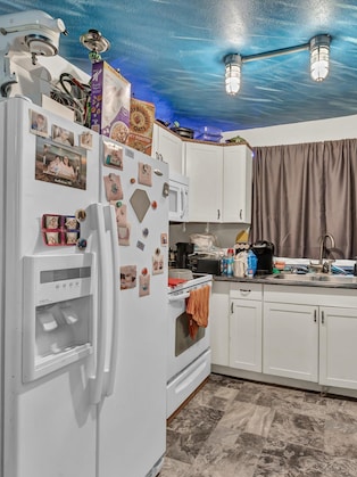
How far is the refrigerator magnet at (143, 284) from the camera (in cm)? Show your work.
Edge pixels: (144, 275), (144, 296)
True size ≈ 10.3 cm
Size in pixels = 296 - 275 = 21 px
Focal length ≈ 320 px
Distance = focal length × true size / size in pixels = 320 × 10.3 / 21 = 157.0 cm
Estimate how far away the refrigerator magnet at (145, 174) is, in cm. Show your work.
Edge pixels: (144, 163), (144, 185)
True size ≈ 10.9 cm
Size in pixels = 185 - 163 = 22 px
Distance = focal length × true size / size in pixels = 320 × 10.9 / 22 = 158.5 cm
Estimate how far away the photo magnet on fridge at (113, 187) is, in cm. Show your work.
Edge pixels: (111, 173), (115, 201)
True size ≈ 11.9 cm
Size in pixels = √((115 - 111)² + (201 - 173)²) = 28 px
Distance = focal length × true size / size in pixels = 320 × 11.9 / 28 = 136.0 cm
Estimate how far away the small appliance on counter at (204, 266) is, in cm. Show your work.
Edge pixels: (190, 263), (221, 265)
True size ≈ 29.6 cm
Size in pixels = √((221 - 190)² + (265 - 263)²) = 31 px
Distance = focal length × true size / size in pixels = 320 × 29.6 / 31 = 305.5 cm
